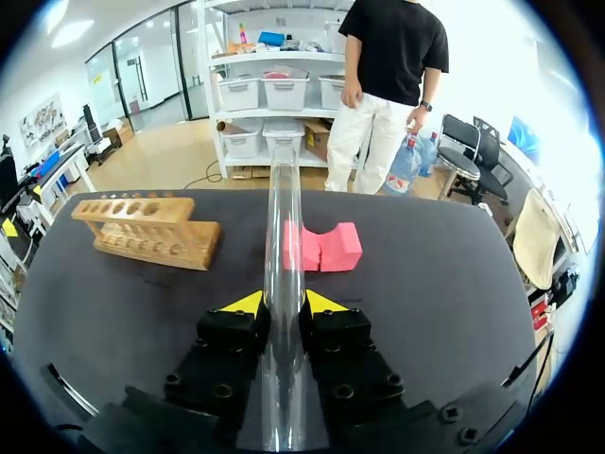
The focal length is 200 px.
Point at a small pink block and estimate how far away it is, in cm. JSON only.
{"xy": [338, 245], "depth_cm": 20.7}
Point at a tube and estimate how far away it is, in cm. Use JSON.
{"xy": [285, 368], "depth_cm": 7.8}
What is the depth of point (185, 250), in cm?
21.8
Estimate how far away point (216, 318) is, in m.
0.074
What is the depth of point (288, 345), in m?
0.086
